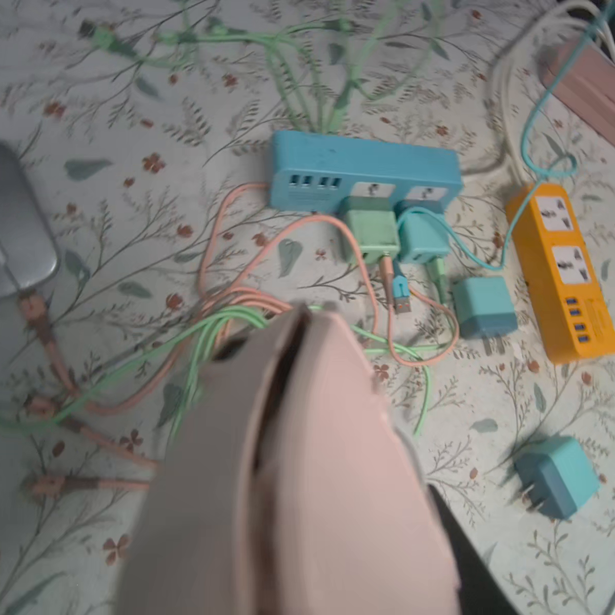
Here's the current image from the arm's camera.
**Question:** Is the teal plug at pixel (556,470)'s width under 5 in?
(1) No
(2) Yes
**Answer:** 2

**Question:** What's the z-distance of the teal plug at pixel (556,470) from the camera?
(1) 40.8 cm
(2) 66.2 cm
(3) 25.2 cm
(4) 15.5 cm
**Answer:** 3

